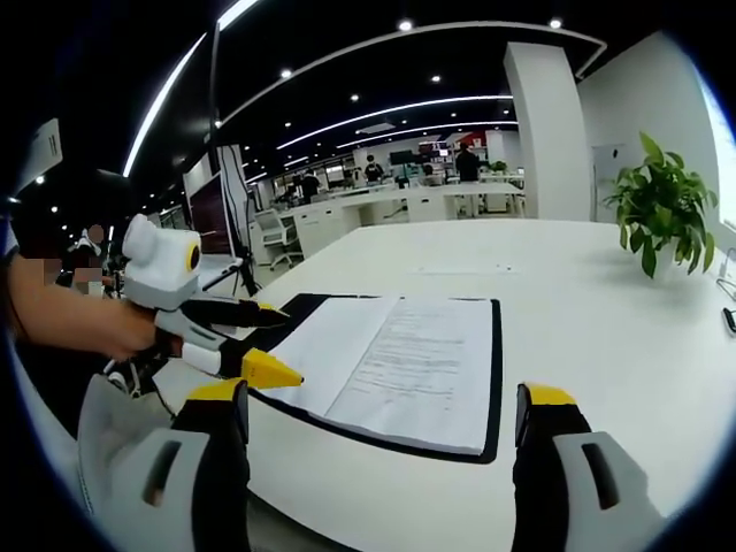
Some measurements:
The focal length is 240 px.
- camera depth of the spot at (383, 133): 18.6 ft
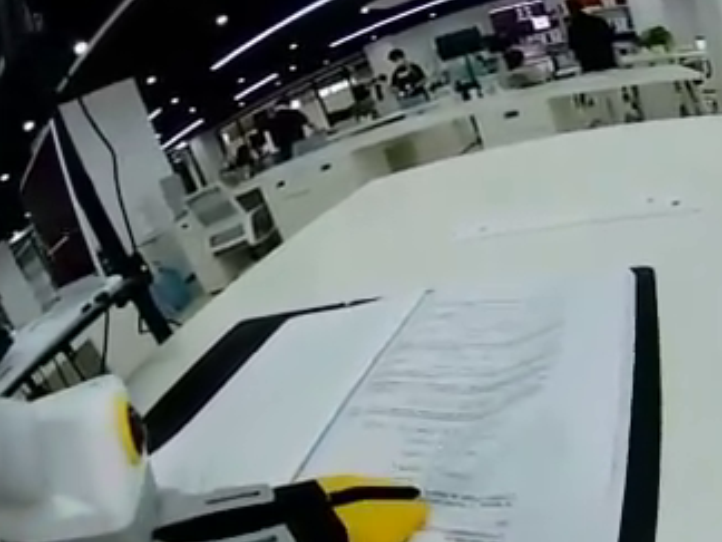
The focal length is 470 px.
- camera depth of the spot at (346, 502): 0.6 ft
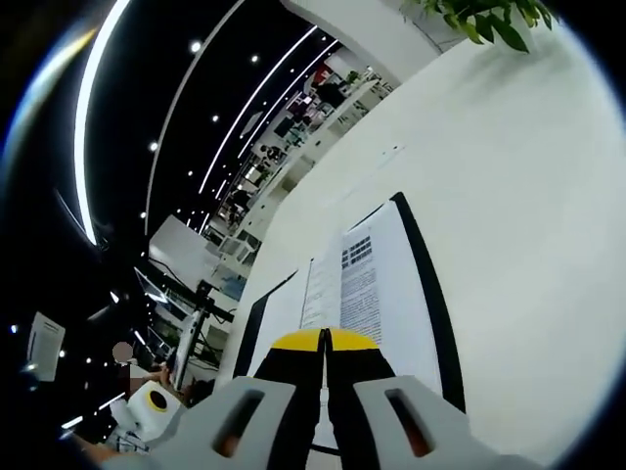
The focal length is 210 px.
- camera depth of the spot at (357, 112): 12.5 ft
